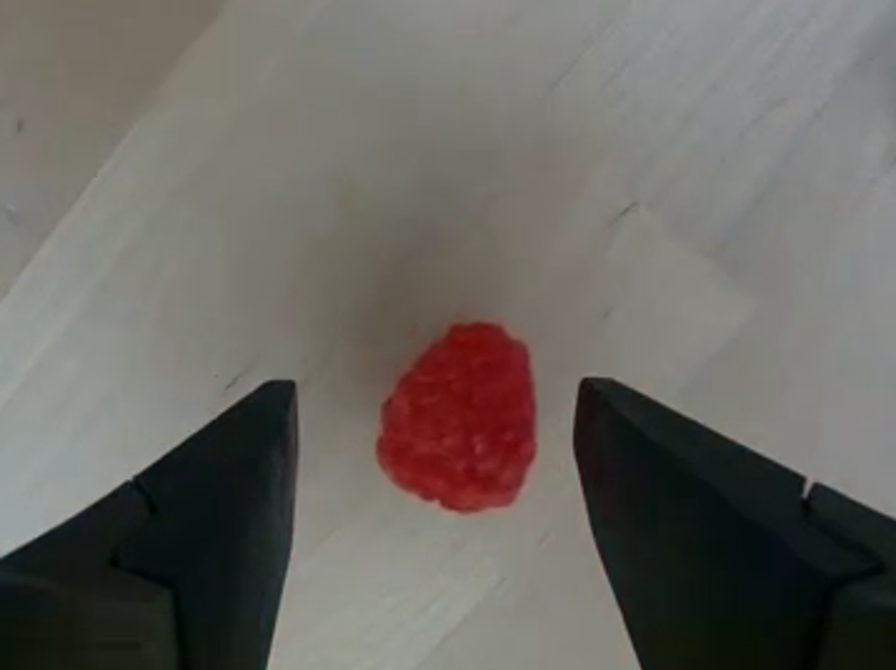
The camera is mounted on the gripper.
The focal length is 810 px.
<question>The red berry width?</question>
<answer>about 2.2 centimetres</answer>
